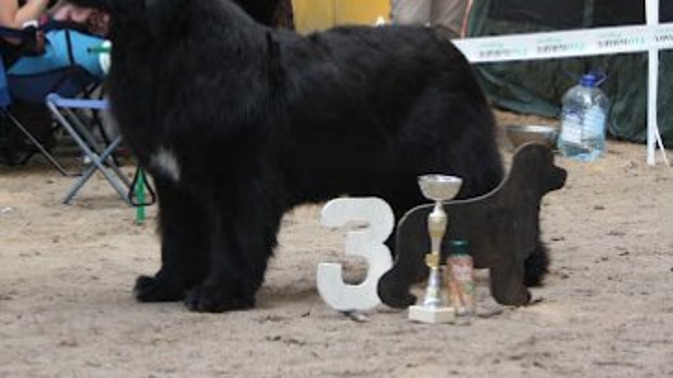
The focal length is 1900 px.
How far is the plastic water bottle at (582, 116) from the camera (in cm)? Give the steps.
Edge pixels: (588, 72), (579, 160)
Physical size ≈ 39.6 cm
Size in the image = sqrt((588 - 579)^2 + (160 - 72)^2) = 88 px
Distance = focal length * physical size / size in the image = 1900 * 39.6 / 88 = 855.0 cm
